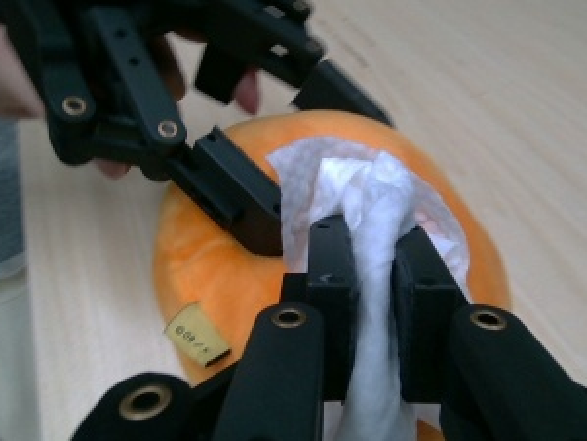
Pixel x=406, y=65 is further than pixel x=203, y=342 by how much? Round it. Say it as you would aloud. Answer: twenty-five centimetres
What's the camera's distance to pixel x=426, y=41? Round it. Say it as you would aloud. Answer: thirty-eight centimetres
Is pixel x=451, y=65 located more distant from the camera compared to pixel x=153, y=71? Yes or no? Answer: yes
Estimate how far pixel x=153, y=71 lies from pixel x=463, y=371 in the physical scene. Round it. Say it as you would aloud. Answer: eleven centimetres
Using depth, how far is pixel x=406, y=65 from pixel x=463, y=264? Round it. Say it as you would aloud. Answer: twenty-nine centimetres
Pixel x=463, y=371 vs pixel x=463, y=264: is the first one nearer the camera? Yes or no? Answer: yes
